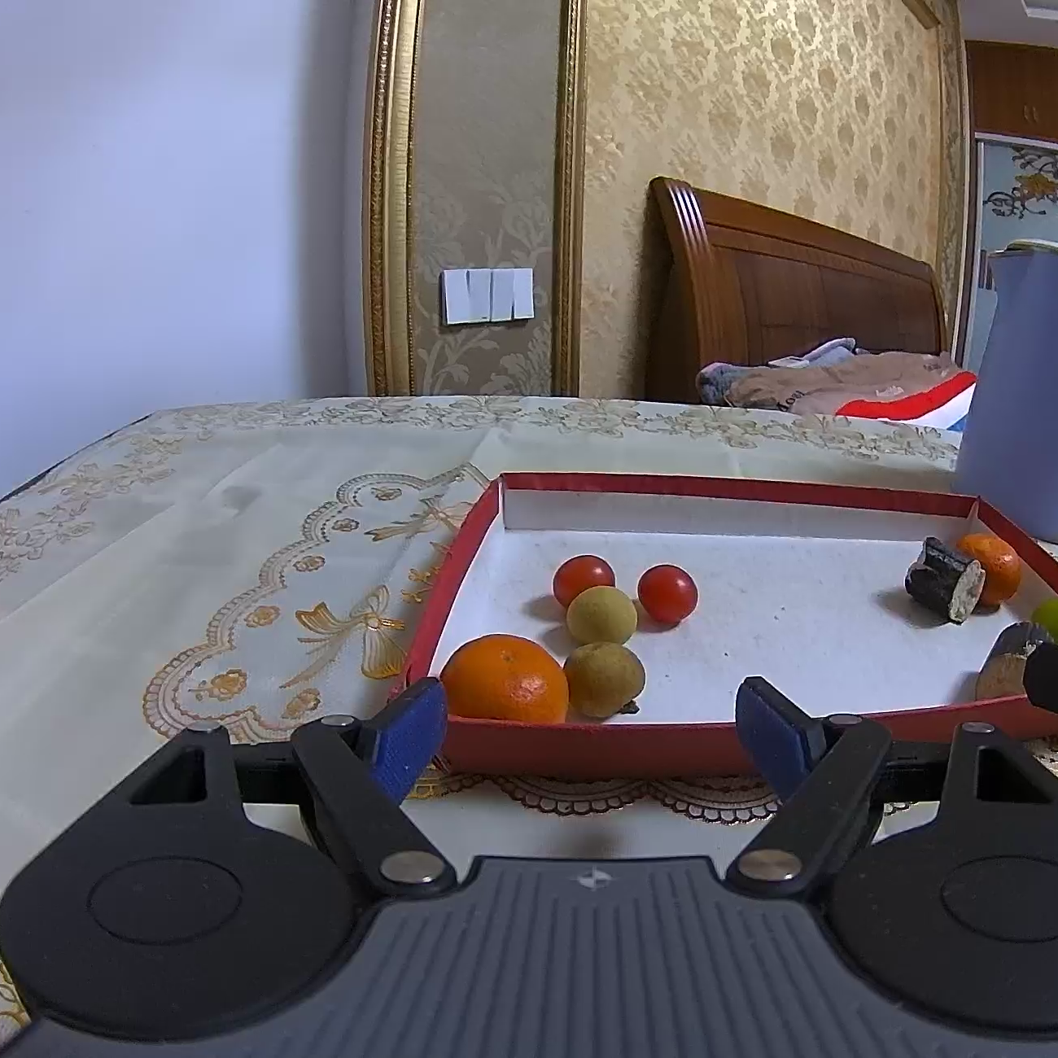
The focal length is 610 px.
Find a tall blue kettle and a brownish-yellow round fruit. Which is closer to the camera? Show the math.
Tall blue kettle: pixel (1047, 427), depth ≈ 37.1 cm
Brownish-yellow round fruit: pixel (600, 615), depth ≈ 24.9 cm
Depths: 24.9 < 37.1
Closer: brownish-yellow round fruit
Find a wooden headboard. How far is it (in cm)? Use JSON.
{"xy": [762, 284], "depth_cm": 136.3}
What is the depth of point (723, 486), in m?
0.355
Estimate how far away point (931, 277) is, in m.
2.211
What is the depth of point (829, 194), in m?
1.618
